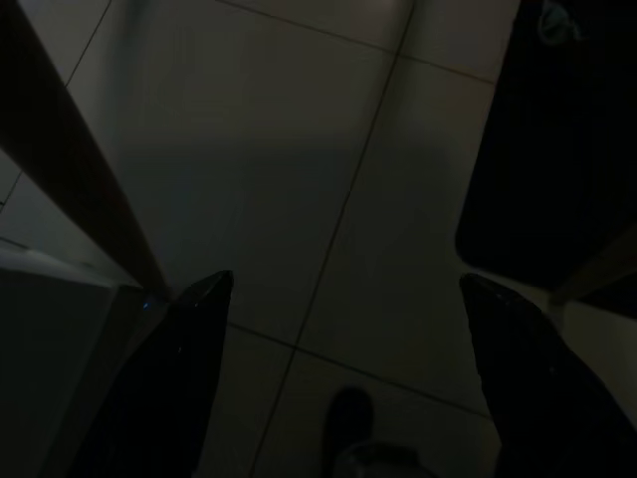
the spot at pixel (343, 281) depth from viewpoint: 68.0 cm.
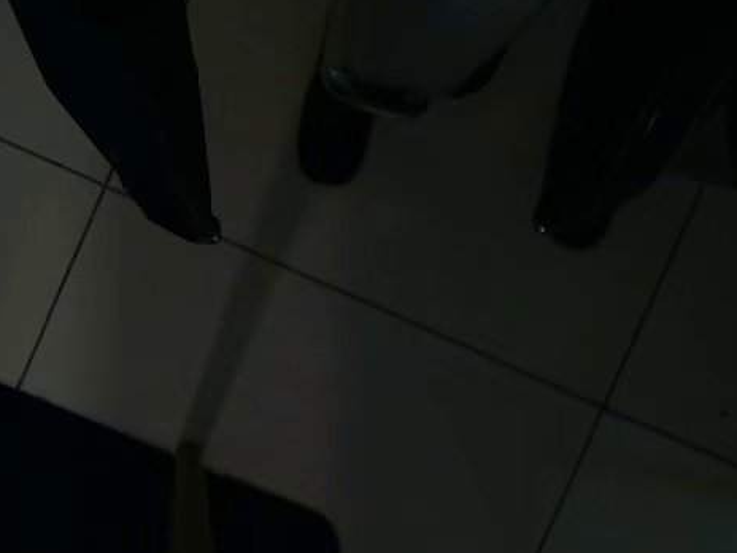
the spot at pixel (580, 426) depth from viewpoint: 70.9 cm.
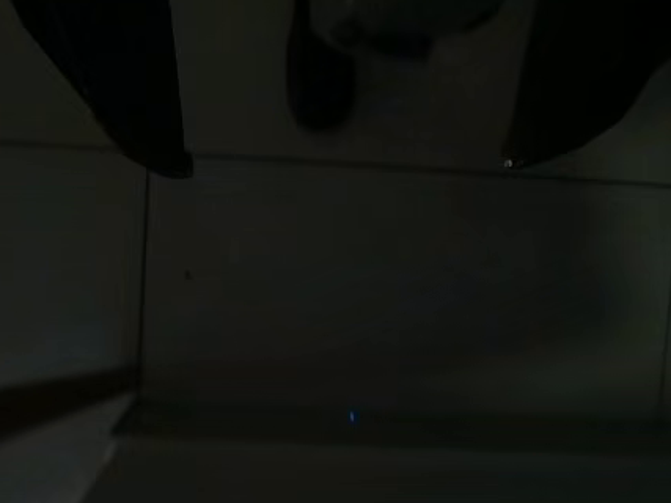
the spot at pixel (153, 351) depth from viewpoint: 67.4 cm.
